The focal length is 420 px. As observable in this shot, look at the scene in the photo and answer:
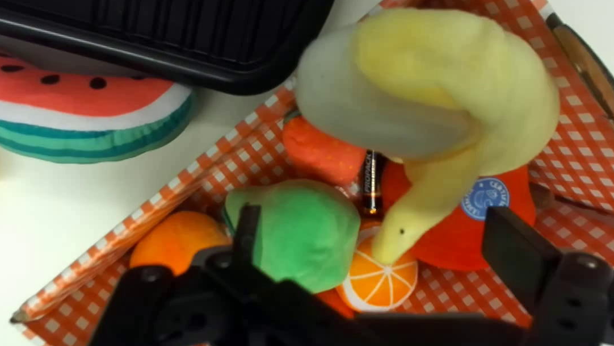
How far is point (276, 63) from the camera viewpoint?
0.231 metres

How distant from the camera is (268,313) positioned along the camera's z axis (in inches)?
3.49

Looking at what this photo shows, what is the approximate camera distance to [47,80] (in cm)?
20.9

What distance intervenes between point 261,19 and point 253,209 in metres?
0.142

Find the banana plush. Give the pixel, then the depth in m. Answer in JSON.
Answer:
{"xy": [487, 86], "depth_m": 0.128}

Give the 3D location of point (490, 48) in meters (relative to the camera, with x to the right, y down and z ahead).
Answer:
(0.056, -0.038, 0.129)

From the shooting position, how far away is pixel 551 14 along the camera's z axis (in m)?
0.167

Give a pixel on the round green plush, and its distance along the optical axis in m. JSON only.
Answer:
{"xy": [303, 233], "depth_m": 0.203}

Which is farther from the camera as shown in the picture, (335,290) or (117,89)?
(335,290)

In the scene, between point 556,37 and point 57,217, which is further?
point 57,217

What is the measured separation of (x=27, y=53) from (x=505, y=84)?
0.251m

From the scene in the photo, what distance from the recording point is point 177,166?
26.9 centimetres

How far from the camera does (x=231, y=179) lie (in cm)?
27.1

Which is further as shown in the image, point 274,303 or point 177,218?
point 177,218

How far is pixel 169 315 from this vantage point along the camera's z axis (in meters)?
0.106

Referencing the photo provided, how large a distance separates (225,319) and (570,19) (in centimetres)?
27.5

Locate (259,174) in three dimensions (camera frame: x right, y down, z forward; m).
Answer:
(-0.031, 0.001, 0.272)

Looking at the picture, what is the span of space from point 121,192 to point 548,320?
0.251 metres

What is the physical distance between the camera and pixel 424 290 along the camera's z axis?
0.870 feet
